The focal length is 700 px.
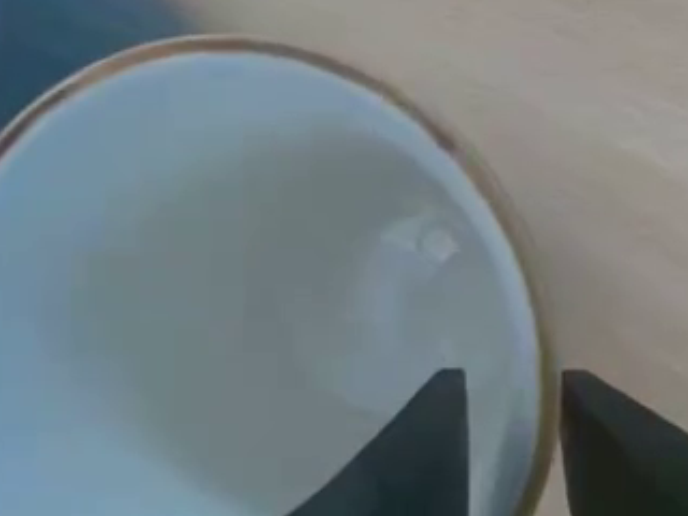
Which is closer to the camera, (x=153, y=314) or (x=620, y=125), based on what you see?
(x=153, y=314)

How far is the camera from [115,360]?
5.60 inches

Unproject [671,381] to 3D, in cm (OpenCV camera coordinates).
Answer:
(9.1, 3.4, 18.2)

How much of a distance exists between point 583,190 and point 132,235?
0.12 m

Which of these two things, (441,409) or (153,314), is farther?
(153,314)

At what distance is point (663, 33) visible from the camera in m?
0.18

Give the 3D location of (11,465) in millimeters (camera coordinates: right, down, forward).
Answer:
(-57, 36, 128)

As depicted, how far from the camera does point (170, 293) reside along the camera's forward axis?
5.81 inches

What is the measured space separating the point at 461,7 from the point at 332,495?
16.6 cm

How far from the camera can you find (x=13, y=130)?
0.392 feet

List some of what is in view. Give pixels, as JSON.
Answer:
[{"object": "white mug", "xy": [194, 295]}]

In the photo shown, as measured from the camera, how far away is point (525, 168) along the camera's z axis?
19.3cm

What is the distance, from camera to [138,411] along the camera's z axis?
144mm

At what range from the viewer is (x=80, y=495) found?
13.2 cm

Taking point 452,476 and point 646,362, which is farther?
point 646,362

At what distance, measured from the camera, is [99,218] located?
0.13 m

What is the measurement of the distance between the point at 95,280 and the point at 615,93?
138mm

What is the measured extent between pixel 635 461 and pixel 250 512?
0.10 meters
